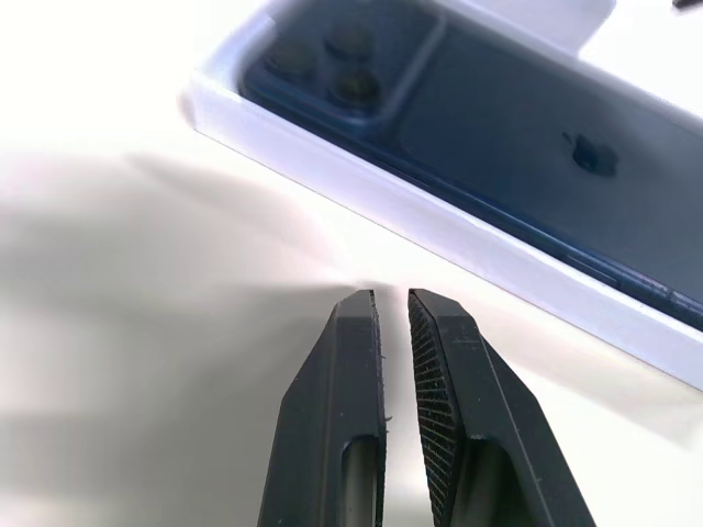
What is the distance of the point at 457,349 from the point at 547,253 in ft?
0.166

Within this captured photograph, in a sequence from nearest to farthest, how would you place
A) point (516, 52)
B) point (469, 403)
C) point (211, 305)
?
point (469, 403), point (211, 305), point (516, 52)

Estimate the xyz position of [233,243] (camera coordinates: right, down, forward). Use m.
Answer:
(-0.030, -0.006, 0.111)

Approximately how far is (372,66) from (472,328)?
8.1 centimetres

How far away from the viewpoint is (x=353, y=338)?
7.1 centimetres

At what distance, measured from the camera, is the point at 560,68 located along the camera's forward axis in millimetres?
146

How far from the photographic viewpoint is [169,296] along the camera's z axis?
102mm

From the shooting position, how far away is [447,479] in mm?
62

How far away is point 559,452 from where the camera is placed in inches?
2.26

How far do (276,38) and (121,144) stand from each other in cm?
5.1

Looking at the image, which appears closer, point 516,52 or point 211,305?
point 211,305

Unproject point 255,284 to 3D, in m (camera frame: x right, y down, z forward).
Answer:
(-0.024, 0.005, 0.107)

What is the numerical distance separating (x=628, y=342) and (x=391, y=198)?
0.236 feet

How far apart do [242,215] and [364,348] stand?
2.37 inches

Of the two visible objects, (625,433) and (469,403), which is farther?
(625,433)

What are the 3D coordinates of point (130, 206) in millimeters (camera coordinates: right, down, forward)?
(-56, -15, 110)

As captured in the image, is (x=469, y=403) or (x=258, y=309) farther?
(x=258, y=309)

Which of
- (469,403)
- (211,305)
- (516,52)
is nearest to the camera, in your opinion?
(469,403)

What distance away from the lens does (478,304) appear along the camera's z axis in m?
0.112

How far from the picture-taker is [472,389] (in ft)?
0.210

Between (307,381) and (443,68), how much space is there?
10.2 cm

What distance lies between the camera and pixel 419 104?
0.388 ft

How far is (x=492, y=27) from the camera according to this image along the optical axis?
0.156 meters
